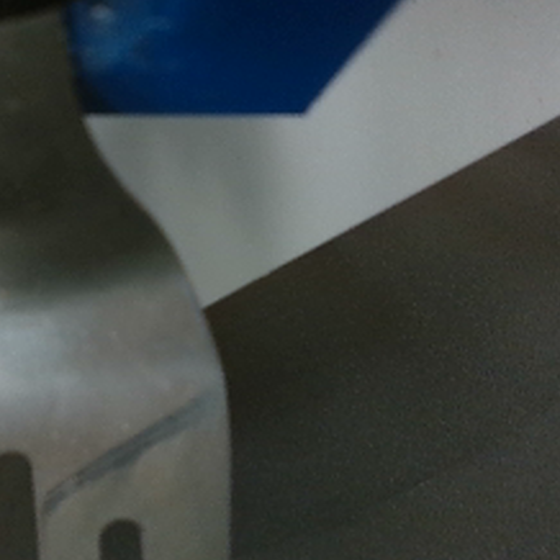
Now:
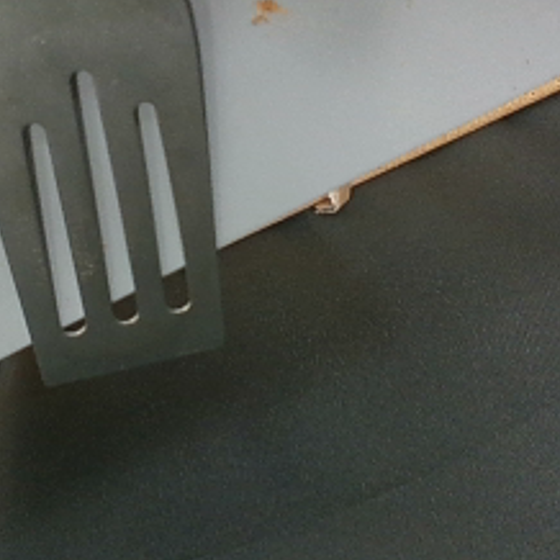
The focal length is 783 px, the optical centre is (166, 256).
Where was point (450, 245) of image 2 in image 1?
[458, 249]
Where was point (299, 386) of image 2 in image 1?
[323, 388]
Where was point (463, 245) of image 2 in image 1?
[470, 249]
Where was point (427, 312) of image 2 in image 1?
[440, 313]
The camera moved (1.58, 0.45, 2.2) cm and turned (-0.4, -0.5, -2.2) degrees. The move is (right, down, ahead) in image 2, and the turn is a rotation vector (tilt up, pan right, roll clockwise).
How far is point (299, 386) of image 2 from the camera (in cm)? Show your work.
Match in image 1: (323, 388)
Lens distortion: small
With the camera's turn undone = (323, 388) rotated by (0.4, 0.5, 2.2) degrees = (325, 389)
Shift in x = 325 - 299 = 26 px
Pixels from centre = 325 - 166 = 159 px
Depth = (focal length × move right - pixels from centre × move ahead) / shift = (783 × 1.58 - 159 × 2.2) / 26 = (1237.14 - 349.8) / 26 = 887.34 / 26 = 34.1 cm
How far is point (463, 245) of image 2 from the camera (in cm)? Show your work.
Match in image 1: (470, 249)
Lens distortion: small
With the camera's turn undone = (470, 249) rotated by (0.4, 0.5, 2.2) degrees = (478, 255)
Shift in x = 478 - 463 = 15 px
Pixels from centre = 478 - 166 = 312 px
Depth = (focal length × move right - pixels from centre × move ahead) / shift = (783 × 1.58 - 312 × 2.2) / 15 = (1237.14 - 686.4) / 15 = 550.74 / 15 = 36.7 cm
